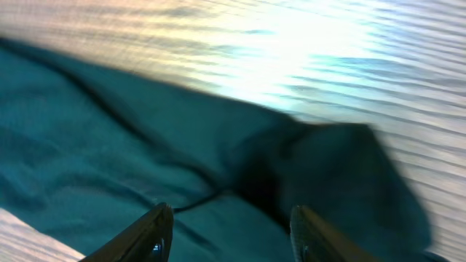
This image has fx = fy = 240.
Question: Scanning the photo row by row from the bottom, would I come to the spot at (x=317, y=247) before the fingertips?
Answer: Yes.

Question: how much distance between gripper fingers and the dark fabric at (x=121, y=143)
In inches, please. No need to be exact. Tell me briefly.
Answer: About 7 inches straight-line.

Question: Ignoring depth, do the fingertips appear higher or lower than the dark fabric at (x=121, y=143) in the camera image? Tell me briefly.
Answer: In the camera image, the fingertips appear lower than the dark fabric at (x=121, y=143).

